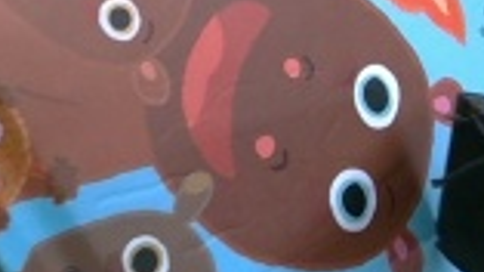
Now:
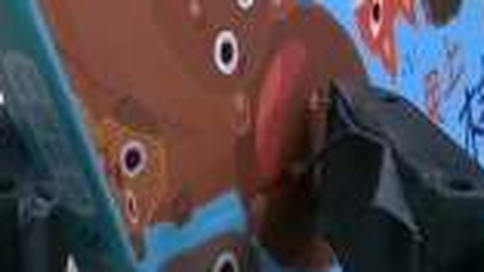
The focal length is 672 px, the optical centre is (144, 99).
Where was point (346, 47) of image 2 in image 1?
moved
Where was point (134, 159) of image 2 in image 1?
moved
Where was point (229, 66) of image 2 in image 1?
moved
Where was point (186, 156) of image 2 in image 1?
moved
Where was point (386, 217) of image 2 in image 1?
on the gripper
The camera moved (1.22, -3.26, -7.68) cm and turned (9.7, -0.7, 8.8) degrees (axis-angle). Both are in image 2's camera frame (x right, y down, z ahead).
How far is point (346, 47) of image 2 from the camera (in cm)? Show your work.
In image 1: it moved, so can't triangulate
Estimated depth ≈ 12.0 cm
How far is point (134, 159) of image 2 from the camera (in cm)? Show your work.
In image 1: it moved, so can't triangulate
Estimated depth ≈ 7.9 cm
